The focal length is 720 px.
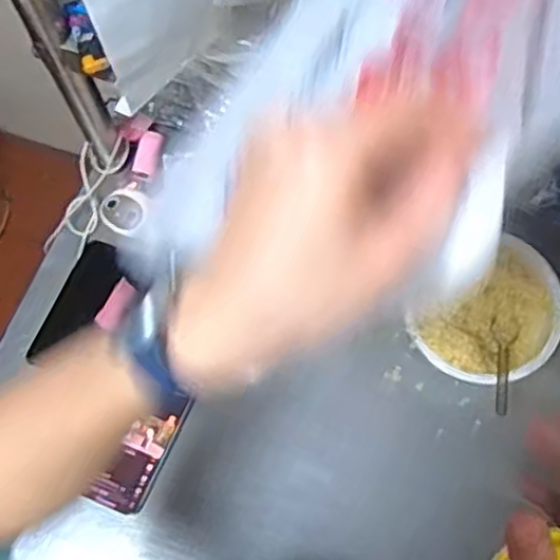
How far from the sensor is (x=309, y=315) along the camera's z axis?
0.28 meters

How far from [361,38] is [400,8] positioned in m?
0.03

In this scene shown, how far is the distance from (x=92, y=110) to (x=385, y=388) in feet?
1.46

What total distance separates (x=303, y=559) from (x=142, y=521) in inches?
6.82

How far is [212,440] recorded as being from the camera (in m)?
0.81

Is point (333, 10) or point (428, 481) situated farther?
point (428, 481)

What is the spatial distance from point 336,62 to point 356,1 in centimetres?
3.6

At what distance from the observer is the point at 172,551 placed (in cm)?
78.4

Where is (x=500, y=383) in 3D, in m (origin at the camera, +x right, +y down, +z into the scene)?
(0.229, 0.105, 0.737)

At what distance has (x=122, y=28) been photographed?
1.572ft

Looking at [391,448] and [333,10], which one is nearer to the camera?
[333,10]

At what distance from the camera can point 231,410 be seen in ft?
2.67

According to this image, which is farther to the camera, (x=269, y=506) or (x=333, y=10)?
(x=269, y=506)

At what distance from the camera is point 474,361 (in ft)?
2.50

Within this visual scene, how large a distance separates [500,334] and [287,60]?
51.2 centimetres

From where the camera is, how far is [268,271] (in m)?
0.28

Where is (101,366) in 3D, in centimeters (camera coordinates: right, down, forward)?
(-7.6, 3.6, 32.7)

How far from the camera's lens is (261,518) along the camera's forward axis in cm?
79.9

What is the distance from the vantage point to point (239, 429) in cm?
81.4

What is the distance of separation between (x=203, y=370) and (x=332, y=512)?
544 millimetres

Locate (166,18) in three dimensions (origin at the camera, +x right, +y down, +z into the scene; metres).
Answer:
(-0.075, -0.178, 0.485)
